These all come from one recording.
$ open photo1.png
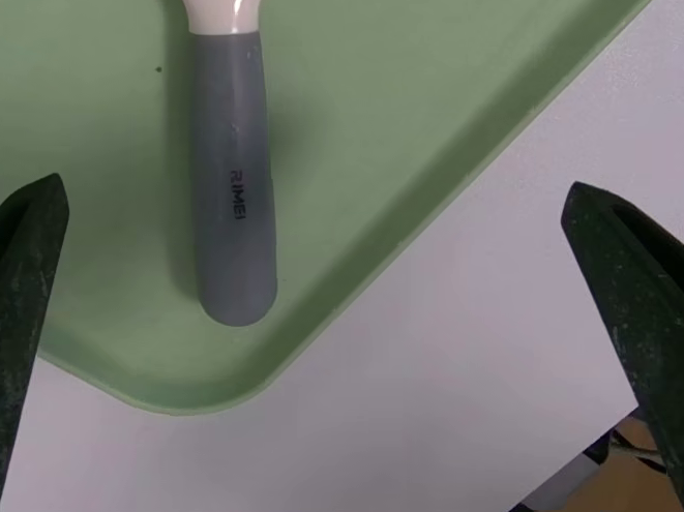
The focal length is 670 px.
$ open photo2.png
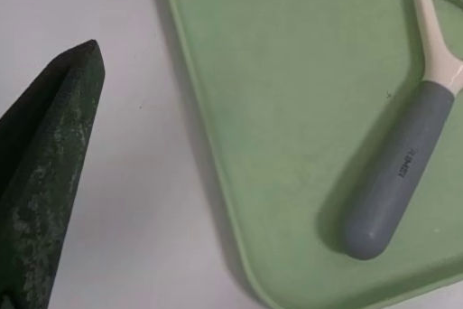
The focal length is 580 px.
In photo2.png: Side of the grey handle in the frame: right.
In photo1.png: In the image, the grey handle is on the left.
